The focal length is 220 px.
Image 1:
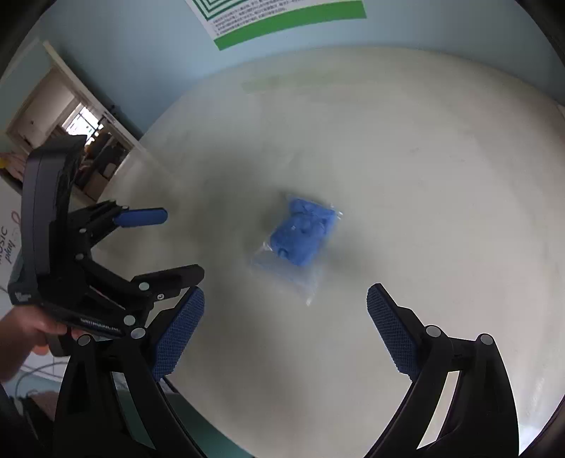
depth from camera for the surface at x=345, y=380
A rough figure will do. 11 cm.
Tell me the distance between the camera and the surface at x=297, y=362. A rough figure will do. 13 cm.
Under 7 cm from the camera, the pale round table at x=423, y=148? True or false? False.
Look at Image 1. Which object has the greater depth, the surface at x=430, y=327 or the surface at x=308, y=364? The surface at x=308, y=364.
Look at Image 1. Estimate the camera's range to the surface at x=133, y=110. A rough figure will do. 107 cm.
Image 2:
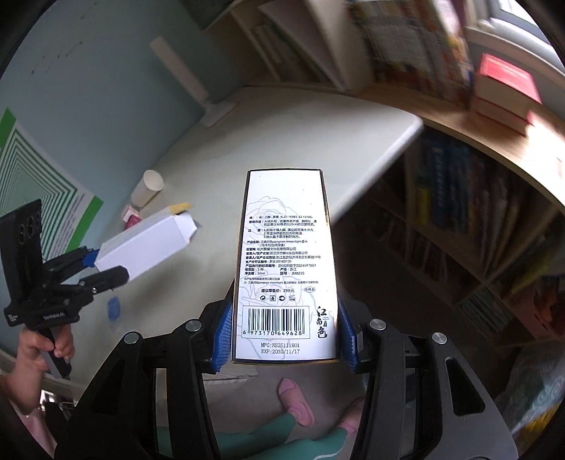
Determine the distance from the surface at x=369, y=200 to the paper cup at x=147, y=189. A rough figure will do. 72 cm.
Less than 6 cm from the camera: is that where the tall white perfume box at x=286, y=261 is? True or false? False.
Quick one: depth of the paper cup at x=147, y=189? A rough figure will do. 45 cm.
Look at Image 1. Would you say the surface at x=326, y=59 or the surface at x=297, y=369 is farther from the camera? The surface at x=326, y=59.
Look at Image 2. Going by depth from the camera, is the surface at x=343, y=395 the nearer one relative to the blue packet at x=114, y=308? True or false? False.
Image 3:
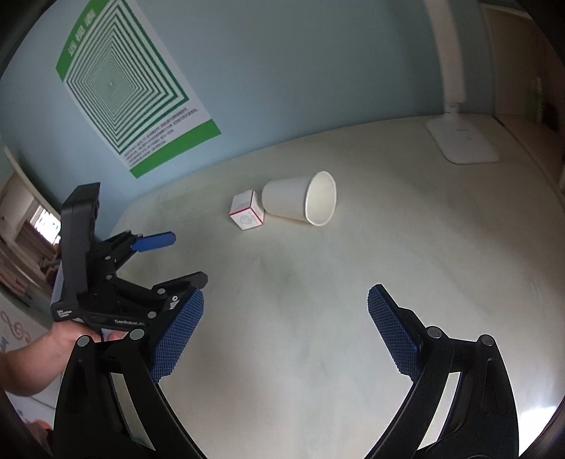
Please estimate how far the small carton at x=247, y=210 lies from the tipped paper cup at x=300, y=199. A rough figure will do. 10 cm.
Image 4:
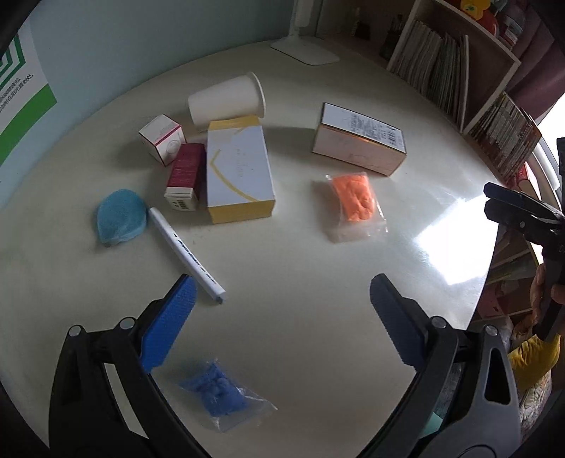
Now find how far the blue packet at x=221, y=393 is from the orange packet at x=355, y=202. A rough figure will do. 22 cm.
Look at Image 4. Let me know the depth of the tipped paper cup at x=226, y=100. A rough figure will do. 22 cm.
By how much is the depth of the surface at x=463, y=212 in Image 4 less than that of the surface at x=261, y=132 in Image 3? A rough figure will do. 23 cm.
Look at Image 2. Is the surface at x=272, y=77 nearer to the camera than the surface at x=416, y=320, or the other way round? The surface at x=272, y=77.
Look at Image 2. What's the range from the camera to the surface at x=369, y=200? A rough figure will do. 74 cm.
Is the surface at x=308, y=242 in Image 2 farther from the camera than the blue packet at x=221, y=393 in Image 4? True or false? False.
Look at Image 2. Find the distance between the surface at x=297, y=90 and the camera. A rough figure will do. 43 cm.
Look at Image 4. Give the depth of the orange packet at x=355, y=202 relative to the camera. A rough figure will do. 22 cm.
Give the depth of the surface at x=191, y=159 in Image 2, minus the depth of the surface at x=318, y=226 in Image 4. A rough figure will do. 27 cm.
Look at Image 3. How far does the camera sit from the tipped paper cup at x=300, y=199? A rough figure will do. 25 cm.
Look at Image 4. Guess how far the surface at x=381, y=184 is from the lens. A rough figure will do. 26 cm.
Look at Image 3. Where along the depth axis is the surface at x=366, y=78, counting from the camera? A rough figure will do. 34 cm.
